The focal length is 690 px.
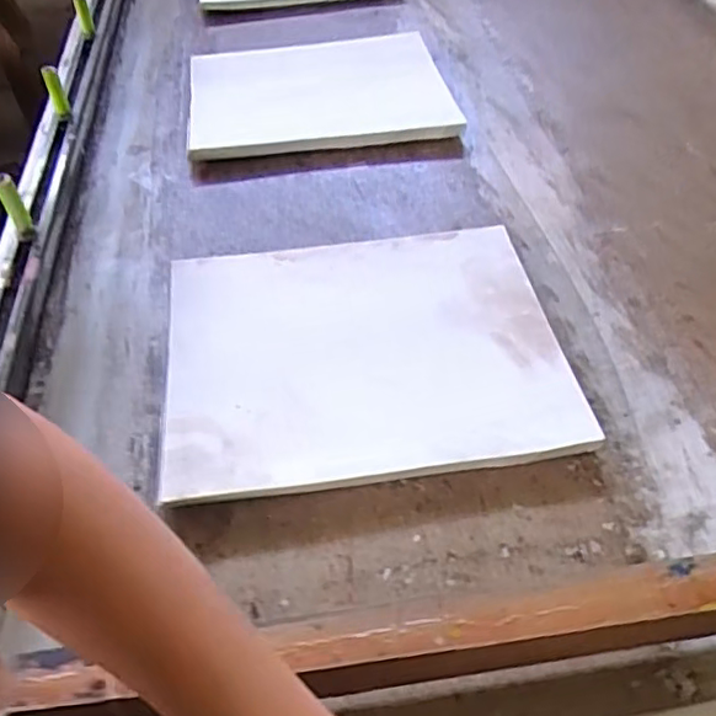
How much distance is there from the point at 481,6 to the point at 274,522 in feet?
2.500

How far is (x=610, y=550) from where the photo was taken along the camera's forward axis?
39.1 cm

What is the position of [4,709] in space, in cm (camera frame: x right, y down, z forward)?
(-15.3, 15.2, 30.0)

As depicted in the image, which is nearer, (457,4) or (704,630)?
(704,630)

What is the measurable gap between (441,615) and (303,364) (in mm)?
207

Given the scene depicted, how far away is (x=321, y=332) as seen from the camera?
0.493 meters

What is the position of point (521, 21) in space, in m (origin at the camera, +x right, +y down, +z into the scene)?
(0.201, -0.415, 0.854)

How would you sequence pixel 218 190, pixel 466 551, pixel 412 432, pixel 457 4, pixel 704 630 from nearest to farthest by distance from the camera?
pixel 704 630 < pixel 466 551 < pixel 412 432 < pixel 218 190 < pixel 457 4

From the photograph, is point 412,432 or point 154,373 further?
point 154,373

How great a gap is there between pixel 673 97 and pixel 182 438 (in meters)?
0.624

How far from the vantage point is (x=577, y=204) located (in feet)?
2.003

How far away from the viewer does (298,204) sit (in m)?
0.624

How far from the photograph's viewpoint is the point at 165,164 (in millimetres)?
669

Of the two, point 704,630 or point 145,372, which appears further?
point 145,372

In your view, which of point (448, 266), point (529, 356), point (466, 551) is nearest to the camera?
point (466, 551)

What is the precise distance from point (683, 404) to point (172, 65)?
0.694 m

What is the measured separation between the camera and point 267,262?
1.805 ft

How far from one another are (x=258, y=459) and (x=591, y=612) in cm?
20.3

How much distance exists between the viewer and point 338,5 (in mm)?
956

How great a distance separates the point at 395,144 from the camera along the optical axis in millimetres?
681

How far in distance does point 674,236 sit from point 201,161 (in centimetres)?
43.5

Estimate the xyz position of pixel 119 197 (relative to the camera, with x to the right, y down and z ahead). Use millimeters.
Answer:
(-220, -148, 640)

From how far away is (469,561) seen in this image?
0.390 metres
